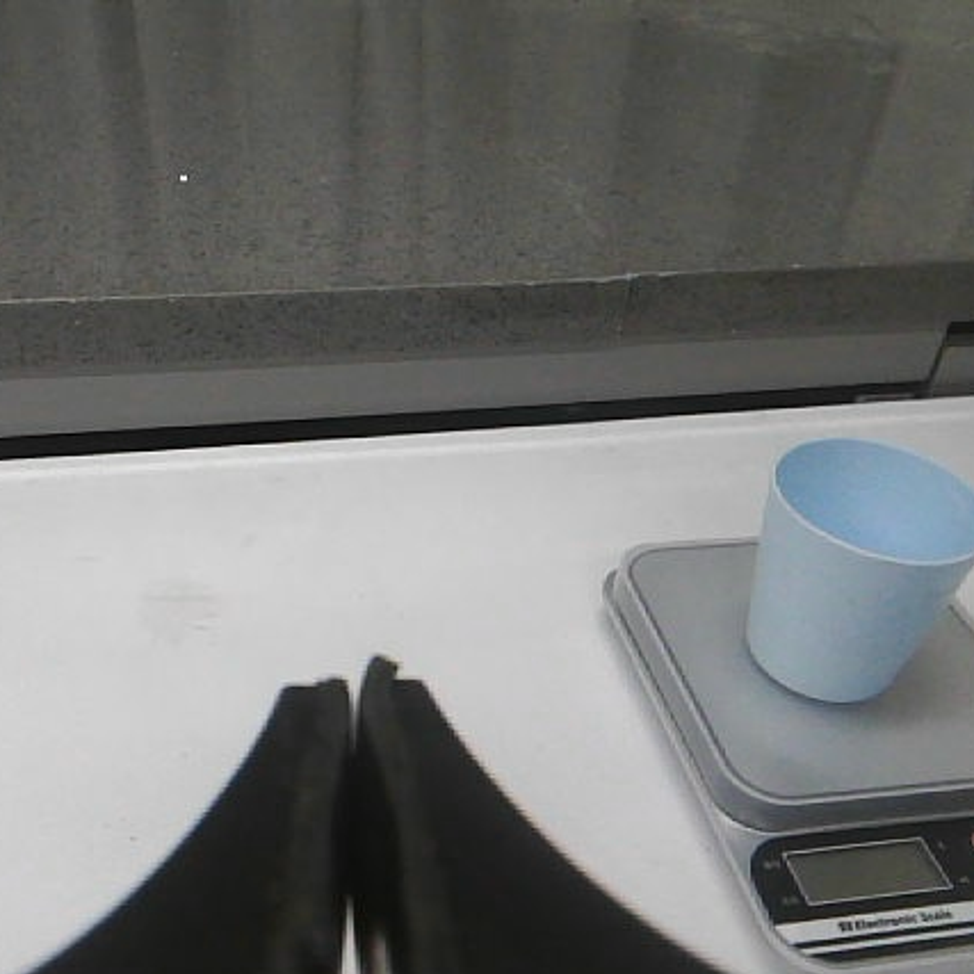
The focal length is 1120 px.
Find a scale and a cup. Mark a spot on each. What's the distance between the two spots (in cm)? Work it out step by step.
Scale: at (899, 826), depth ~ 41.1 cm
Cup: at (867, 591), depth ~ 39.2 cm
Offset in the image plane ~ 9.0 cm
Depth offset = 41.1 - 39.2 = 1.9 cm
Distance = sqrt(offset in the image plane**2 + depth offset**2) = sqrt(9.0**2 + 1.9**2) = 9.2 cm
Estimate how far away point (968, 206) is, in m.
0.703
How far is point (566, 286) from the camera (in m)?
0.596
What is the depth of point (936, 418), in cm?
68.1
